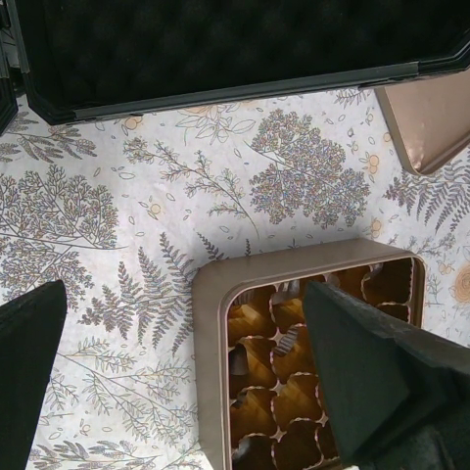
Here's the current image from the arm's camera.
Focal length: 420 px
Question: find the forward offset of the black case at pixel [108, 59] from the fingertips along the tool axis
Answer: Approximately 131mm.

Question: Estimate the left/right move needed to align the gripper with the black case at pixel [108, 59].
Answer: Left by 42mm.

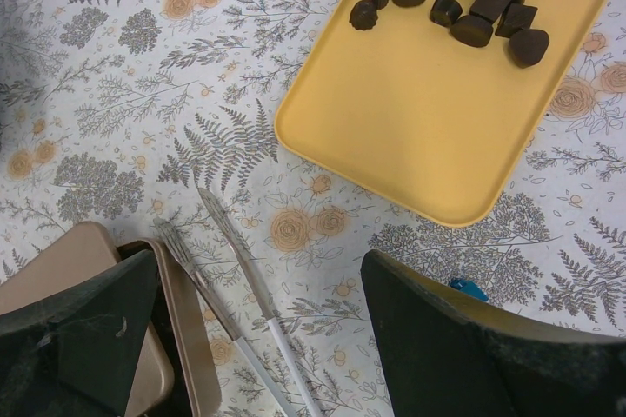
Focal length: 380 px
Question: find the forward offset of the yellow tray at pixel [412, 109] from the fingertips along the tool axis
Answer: Approximately 231mm.

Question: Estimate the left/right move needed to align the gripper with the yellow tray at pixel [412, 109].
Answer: Right by 149mm.

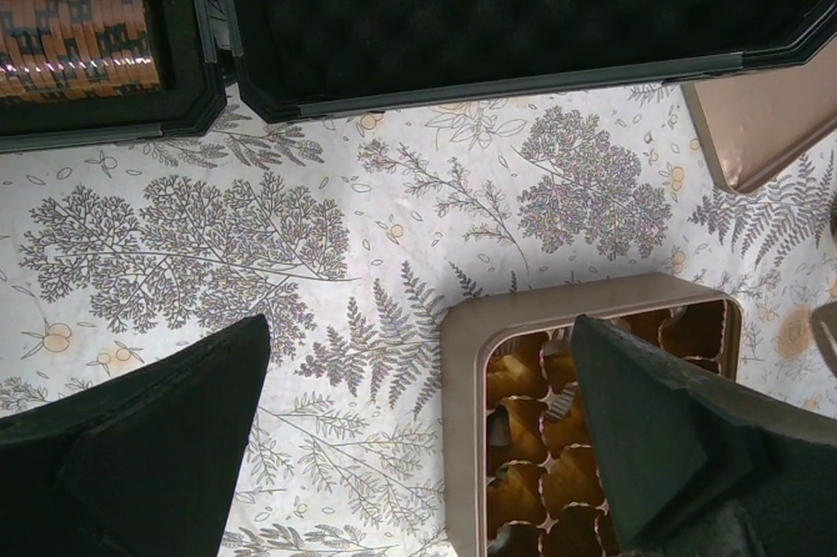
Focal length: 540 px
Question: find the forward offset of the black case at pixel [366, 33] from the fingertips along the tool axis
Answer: Approximately 128mm.

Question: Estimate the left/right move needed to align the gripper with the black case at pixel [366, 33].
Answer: Left by 24mm.

